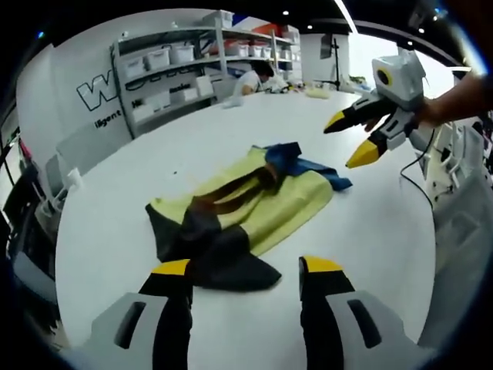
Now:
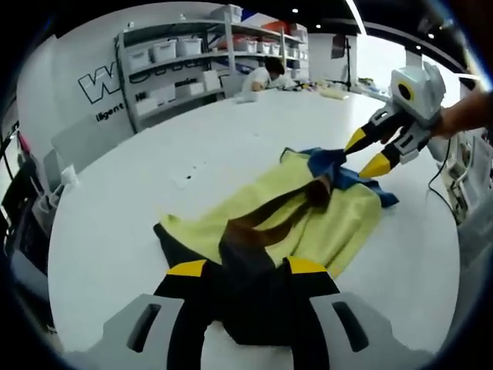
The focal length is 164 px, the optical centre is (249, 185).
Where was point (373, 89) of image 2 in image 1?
[364, 87]
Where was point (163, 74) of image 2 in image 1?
[158, 80]
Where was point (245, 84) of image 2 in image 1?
[236, 88]
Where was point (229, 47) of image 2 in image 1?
[220, 52]
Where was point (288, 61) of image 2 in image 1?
[280, 63]
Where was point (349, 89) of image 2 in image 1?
[338, 89]
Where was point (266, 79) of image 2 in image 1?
[257, 82]
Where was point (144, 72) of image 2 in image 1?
[139, 80]
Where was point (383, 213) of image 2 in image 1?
[334, 196]
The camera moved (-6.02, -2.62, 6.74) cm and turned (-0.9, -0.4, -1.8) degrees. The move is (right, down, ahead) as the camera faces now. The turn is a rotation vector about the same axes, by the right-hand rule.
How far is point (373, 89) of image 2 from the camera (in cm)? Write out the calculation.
In image 1: (364, 87)
Lens distortion: too large to triangulate
Depth by eye ≈ 215.6 cm
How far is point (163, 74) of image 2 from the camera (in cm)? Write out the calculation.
In image 1: (158, 80)
Lens distortion: too large to triangulate
Depth by eye ≈ 177.3 cm
